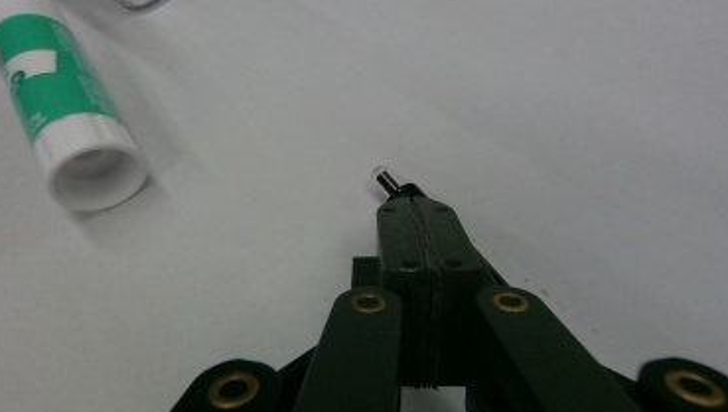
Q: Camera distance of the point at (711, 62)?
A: 15.5 cm.
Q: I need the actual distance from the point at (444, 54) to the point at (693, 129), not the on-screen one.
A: Estimated: 8.8 cm.
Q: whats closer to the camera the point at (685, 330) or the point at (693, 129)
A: the point at (685, 330)
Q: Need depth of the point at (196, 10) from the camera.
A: It's roughly 18.3 cm from the lens.
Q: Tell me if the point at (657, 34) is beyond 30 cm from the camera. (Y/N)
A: N
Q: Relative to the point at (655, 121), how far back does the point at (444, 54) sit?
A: Estimated 2.2 cm.
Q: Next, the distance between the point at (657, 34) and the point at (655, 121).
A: Best guess: 4.8 cm.
